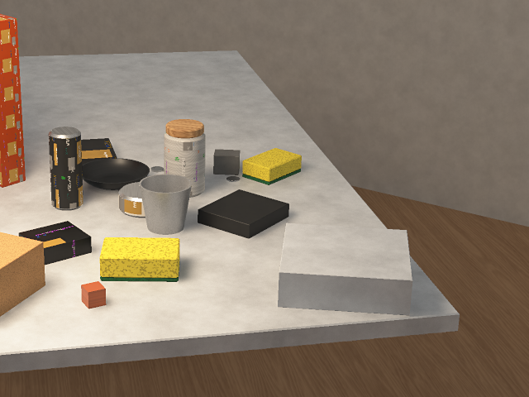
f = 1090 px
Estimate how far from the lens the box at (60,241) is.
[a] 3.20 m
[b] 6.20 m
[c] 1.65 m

[c]

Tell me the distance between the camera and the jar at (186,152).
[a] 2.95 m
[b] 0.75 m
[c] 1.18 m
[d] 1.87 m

[d]

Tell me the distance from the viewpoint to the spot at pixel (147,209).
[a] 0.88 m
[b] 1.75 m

[b]

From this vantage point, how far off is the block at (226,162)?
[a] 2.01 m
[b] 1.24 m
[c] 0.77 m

[a]

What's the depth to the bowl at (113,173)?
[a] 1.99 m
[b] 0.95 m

[a]

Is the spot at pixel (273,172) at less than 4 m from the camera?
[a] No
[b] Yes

[b]

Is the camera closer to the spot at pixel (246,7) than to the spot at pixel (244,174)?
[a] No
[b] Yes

[a]

